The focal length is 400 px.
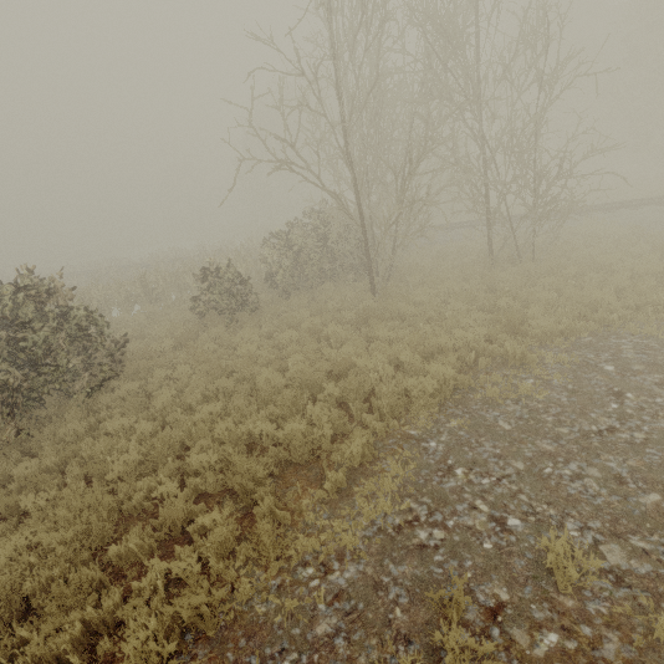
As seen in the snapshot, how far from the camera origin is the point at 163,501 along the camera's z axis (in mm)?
5908

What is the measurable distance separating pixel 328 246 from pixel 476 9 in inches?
346

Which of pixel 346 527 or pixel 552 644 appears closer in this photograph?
pixel 552 644

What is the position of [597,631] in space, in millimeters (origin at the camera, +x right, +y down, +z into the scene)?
(2429, 2748, 3609)

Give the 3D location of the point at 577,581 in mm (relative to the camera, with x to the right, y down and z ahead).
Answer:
(2422, 2471, 3908)

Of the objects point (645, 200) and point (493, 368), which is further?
point (645, 200)

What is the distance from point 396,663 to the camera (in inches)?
141

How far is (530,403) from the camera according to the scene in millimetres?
7151

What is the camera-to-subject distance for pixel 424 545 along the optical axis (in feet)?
15.5

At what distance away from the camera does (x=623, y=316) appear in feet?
32.0

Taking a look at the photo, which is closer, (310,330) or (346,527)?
(346,527)

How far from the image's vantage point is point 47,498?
6.68 metres

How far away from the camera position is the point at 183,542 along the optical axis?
529cm

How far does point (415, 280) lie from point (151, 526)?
38.5 feet

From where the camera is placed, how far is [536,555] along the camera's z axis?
4.40 meters

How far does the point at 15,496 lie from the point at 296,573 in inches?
192

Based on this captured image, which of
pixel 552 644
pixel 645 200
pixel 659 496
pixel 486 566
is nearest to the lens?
pixel 552 644

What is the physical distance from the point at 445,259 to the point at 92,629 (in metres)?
17.0

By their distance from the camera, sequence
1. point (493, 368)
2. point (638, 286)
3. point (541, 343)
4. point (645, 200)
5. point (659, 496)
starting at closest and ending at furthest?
point (659, 496) → point (493, 368) → point (541, 343) → point (638, 286) → point (645, 200)

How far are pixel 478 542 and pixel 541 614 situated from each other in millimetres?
933
